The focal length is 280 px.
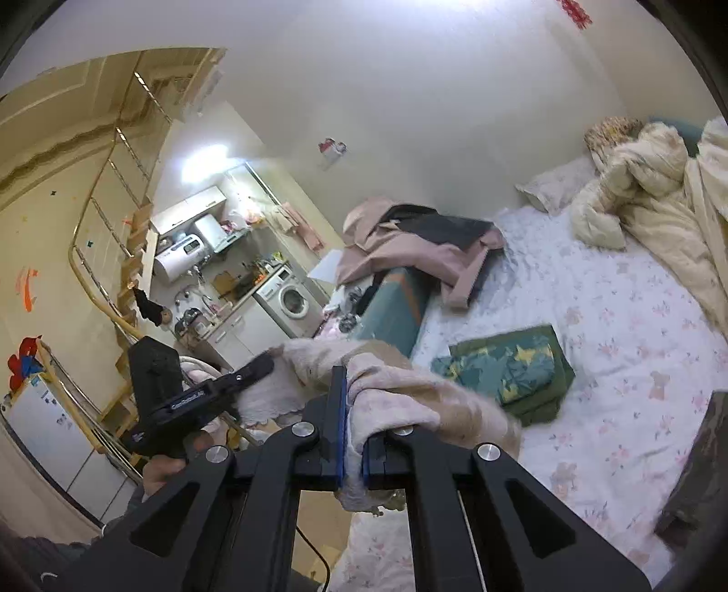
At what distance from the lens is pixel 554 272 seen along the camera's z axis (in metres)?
0.754

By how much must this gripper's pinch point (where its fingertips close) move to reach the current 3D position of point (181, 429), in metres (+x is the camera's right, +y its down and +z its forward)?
(-0.193, 0.103, 0.122)

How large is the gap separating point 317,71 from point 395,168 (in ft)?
2.646

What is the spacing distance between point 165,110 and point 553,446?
10.015ft

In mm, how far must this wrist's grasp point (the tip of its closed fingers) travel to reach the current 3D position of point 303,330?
2865

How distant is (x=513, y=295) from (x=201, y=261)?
2869mm

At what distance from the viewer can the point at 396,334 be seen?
3.127ft

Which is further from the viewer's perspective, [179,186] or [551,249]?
[179,186]

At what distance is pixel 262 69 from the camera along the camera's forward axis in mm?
1347

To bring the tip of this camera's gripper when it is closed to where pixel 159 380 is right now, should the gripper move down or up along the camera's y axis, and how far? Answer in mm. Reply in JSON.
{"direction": "down", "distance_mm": 64}

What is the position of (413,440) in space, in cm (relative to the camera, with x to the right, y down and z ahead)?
(1.7, 3.9, 7.3)

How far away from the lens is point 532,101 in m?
0.909

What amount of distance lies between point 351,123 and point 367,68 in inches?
14.57

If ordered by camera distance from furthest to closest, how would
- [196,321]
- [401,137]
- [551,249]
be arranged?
[196,321] → [401,137] → [551,249]

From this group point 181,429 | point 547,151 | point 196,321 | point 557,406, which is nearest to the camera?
point 181,429

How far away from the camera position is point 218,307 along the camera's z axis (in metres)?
2.627

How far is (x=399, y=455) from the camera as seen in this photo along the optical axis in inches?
2.84

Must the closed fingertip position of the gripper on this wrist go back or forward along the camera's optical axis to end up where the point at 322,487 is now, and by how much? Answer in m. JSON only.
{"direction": "back", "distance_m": 0.064}

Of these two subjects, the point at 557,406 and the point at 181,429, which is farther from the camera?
the point at 557,406

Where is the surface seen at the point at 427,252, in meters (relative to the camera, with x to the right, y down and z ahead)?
(0.292, -0.203, 1.062)

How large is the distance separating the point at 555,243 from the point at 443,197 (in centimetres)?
75.1

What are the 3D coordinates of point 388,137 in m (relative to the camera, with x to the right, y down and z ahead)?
(0.204, -0.943, 1.384)

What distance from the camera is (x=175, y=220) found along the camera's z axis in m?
2.414

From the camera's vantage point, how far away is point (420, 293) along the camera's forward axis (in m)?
1.107

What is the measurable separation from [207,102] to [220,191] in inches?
52.97

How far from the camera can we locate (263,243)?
3048 millimetres
